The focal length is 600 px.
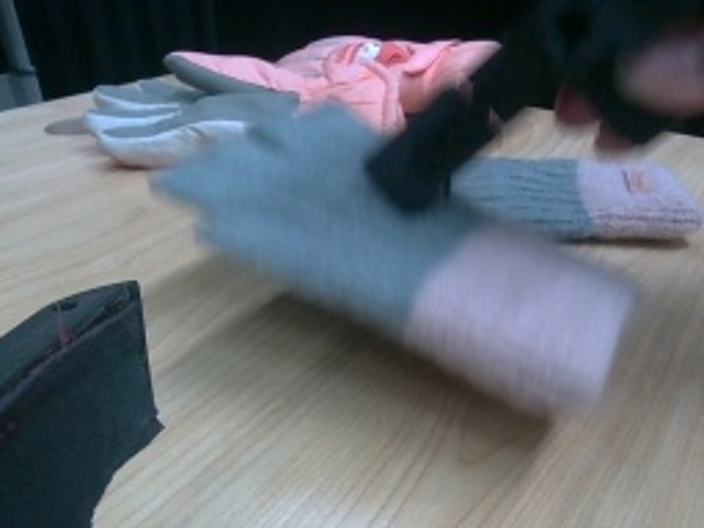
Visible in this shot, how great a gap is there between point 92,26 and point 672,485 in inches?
81.52

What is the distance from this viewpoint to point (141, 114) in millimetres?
394

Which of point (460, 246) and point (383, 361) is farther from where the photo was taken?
point (383, 361)

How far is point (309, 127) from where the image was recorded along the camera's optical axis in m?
0.216

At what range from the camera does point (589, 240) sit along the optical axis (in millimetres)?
287

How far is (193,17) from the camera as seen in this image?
1.920 m

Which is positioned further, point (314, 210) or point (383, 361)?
point (383, 361)

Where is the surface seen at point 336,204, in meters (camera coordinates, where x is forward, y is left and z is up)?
(0.189, 0.004, 0.018)

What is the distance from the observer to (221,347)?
21.7 centimetres

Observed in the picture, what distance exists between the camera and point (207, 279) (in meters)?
0.260

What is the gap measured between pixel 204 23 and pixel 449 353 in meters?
1.987

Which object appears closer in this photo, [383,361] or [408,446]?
[408,446]

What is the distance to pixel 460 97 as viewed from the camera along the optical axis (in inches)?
6.49

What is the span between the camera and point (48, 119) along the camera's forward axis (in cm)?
47.6

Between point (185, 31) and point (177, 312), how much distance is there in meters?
1.917

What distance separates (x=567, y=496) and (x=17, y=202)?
31.4 cm

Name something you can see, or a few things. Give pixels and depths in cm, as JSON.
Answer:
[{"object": "held glove", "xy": [380, 248], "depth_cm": 17.6}]

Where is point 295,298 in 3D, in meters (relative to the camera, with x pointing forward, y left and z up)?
(0.246, 0.023, -0.014)
